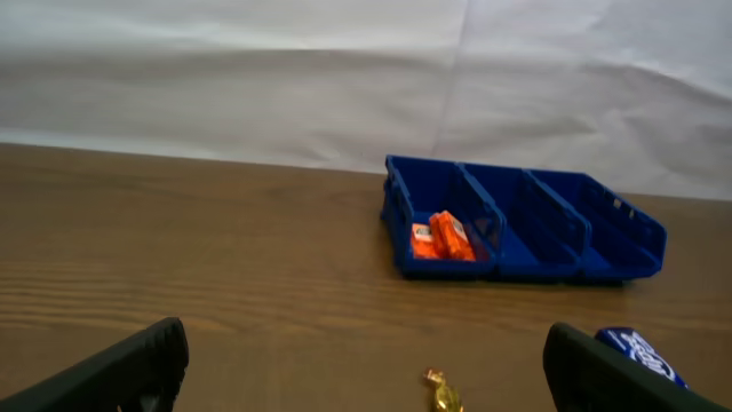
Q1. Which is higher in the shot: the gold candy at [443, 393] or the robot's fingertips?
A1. The robot's fingertips

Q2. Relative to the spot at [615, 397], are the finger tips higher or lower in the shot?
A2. Higher

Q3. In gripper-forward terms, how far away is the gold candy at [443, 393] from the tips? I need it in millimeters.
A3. Roughly 116 millimeters

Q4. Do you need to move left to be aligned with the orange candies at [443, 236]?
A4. No

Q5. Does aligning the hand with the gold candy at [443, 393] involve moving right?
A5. Yes

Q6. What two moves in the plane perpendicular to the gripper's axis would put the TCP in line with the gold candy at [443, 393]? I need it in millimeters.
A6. 56 millimeters right, then 171 millimeters down

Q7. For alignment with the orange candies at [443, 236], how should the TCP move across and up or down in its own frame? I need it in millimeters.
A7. 76 millimeters right, then 139 millimeters down

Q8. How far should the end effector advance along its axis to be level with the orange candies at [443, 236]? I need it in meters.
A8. Roughly 0.289 meters

